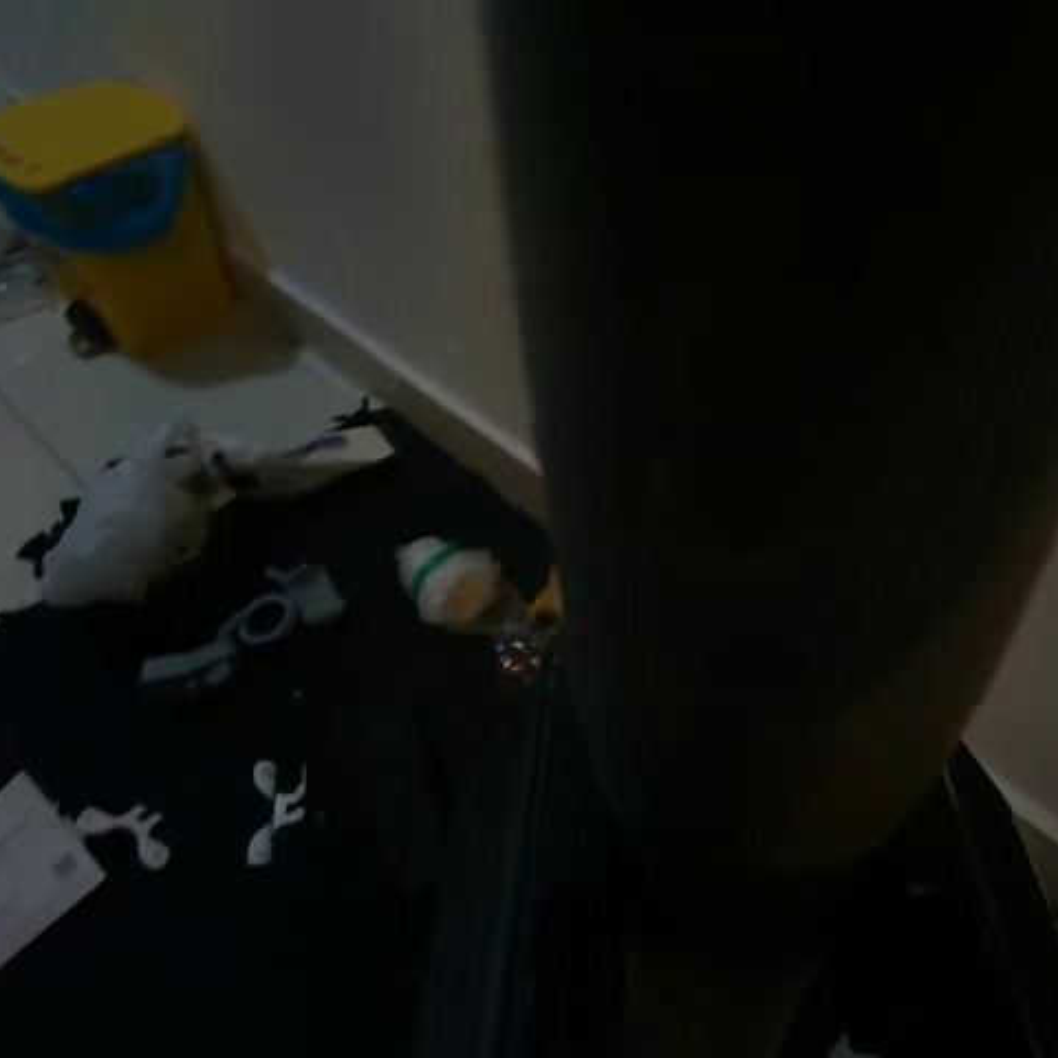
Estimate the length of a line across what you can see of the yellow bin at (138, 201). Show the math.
Physical size ≈ 17.9 cm
Edges: (43, 249), (196, 172)
Size in pixels = √((196 − 43)² + (249 − 172)²) = 171 px
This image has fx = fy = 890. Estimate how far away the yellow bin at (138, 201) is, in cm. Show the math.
Depth = focal length × physical size ÷ size in pixels = 890 × 17.9 ÷ 171 = 93.2 cm
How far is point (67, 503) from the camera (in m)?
0.804
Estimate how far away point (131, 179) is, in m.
0.929
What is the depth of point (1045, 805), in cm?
62.8
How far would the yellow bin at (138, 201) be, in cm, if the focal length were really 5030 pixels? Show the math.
Depth = focal length × physical size ÷ size in pixels = 5030 × 17.9 ÷ 171 = 526.5 cm
